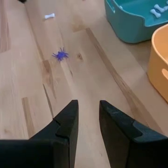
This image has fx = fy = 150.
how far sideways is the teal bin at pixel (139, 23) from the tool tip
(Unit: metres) The left-right offset of the teal bin at pixel (139, 23) with respect to the end effector is 0.087 metres to the right.
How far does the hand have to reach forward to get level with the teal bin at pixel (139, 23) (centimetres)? Looking down the gripper's axis, the fingertips are behind the teal bin at pixel (139, 23) by 15.9 centimetres.
